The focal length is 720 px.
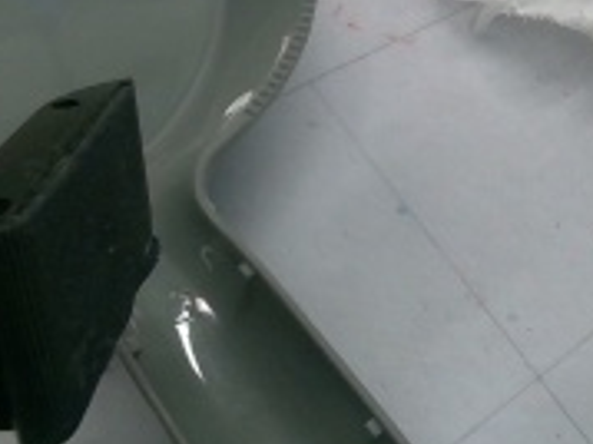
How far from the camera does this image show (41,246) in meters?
0.077

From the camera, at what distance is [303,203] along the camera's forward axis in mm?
167

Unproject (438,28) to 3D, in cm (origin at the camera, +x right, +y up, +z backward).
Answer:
(4.0, 5.4, -19.6)

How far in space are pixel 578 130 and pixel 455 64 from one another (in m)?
0.037

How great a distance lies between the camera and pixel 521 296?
0.162 m

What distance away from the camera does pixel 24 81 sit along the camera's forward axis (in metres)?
0.174

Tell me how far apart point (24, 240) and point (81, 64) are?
11.3 cm

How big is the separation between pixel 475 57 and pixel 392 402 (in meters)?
0.097

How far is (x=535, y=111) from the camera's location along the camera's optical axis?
7.32 inches

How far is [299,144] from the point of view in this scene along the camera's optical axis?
0.571 feet

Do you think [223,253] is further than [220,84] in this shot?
No

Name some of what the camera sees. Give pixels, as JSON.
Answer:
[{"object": "dustpan handle", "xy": [289, 409]}]

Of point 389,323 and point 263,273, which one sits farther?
point 389,323

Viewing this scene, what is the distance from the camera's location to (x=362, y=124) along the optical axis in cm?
17.9

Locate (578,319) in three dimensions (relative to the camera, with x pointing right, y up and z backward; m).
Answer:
(0.065, -0.023, -0.161)

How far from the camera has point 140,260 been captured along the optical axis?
4.23 inches

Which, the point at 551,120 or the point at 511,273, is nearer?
the point at 511,273

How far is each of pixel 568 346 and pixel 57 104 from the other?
118 millimetres
